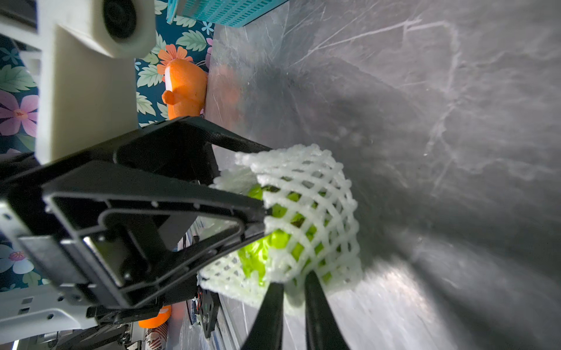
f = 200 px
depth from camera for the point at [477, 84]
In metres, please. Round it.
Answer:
It's 0.09 m away.
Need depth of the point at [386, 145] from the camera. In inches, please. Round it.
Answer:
Depth: 5 in.
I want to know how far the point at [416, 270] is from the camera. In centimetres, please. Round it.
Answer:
The point at [416, 270] sits about 10 cm away.
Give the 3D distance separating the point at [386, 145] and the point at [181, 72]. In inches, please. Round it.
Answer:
About 21 in.
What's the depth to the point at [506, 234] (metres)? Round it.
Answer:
Roughly 0.08 m.
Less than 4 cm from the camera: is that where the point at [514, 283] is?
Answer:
No
